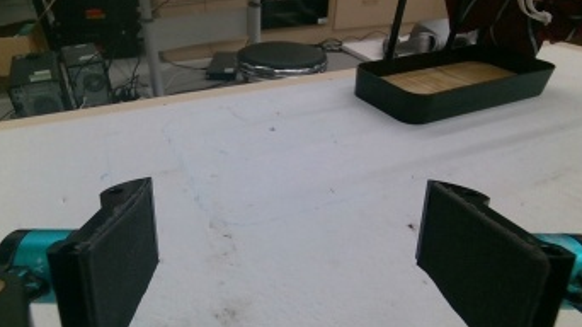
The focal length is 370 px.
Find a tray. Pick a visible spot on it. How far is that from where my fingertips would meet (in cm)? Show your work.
Where the fingertips would meet: at (283, 208), depth: about 11.4 cm
Tray: at (421, 80), depth: about 41.3 cm
Forward = object depth - fingertip depth = 41.3 - 11.4 = 29.9 cm
Right of the fingertips: about 18.0 cm
Down from the fingertips: about -12.3 cm
Straight-line distance = sqrt(forward^2 + right^2 + down^2) = sqrt(29.9^2 + 18.0^2 + (-12.3)^2) = 37.0 cm
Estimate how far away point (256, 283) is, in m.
0.198
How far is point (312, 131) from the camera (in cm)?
33.8
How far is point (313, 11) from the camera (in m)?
2.744
